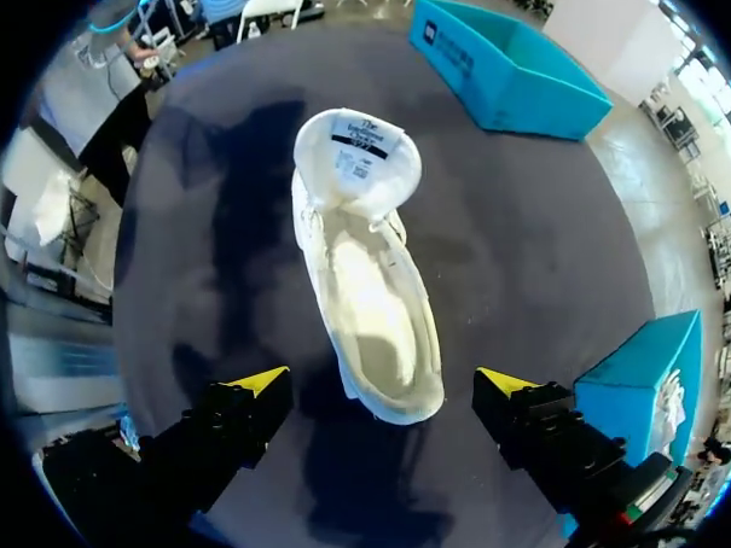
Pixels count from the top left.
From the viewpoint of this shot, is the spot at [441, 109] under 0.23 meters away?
No.
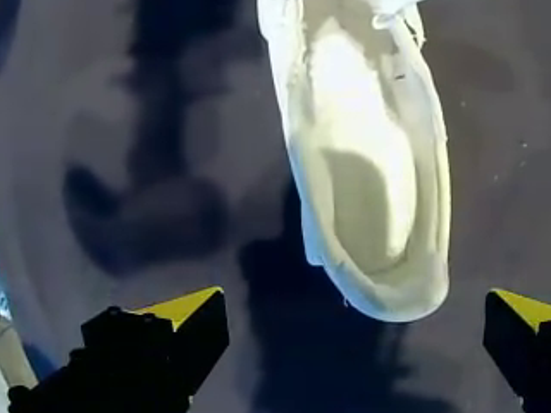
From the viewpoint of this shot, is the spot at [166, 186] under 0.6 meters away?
Yes.
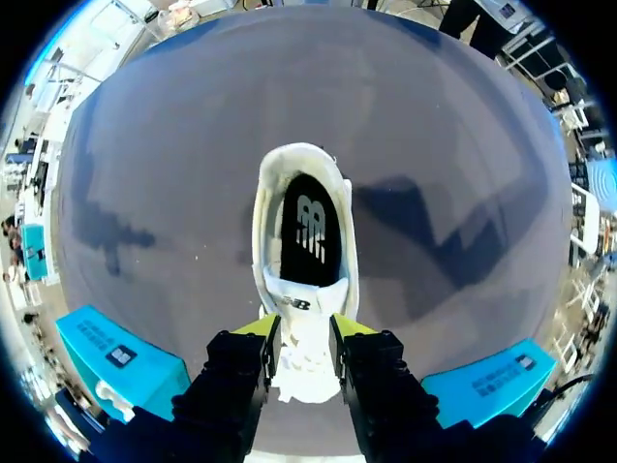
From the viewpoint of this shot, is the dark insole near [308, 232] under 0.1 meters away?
No.
